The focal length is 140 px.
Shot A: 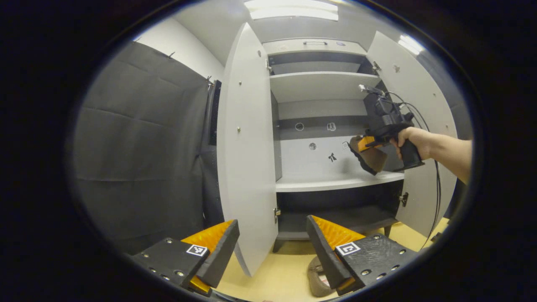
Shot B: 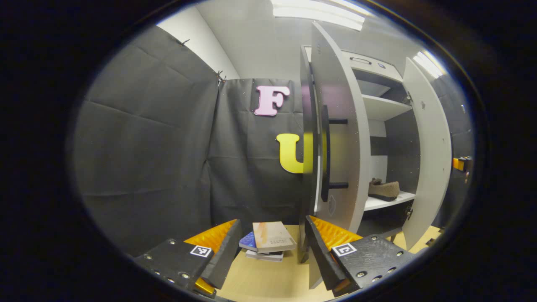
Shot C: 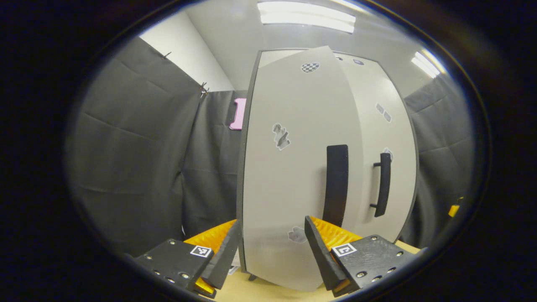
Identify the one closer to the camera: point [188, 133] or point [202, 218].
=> I'd say point [202, 218].
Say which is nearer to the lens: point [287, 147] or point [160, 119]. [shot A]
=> Point [287, 147] is closest.
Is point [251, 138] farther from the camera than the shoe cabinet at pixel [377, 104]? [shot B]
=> yes
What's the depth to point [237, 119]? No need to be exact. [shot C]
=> Approximately 112 cm.
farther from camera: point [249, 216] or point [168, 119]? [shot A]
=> Looks like point [168, 119].
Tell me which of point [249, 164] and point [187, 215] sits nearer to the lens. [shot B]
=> It's point [187, 215].
